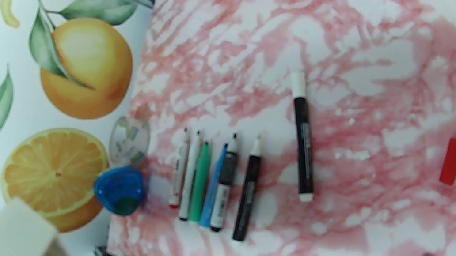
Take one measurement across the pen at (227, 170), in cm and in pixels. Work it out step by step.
Real span: about 13.1 cm
Opposite edges: (215, 231), (236, 133)
Span in the image = sqrt((236 - 215)^2 + (231 - 133)^2) = 100 px
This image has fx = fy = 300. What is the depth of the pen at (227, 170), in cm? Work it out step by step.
Depth = focal length * real span / span in the image = 300 * 13.1 / 100 = 39.3 cm
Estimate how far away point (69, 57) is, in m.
0.687
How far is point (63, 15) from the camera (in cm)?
66.8
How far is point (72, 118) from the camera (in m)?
0.697
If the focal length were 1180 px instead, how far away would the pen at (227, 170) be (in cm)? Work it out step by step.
Depth = focal length * real span / span in the image = 1180 * 13.1 / 100 = 154.6 cm
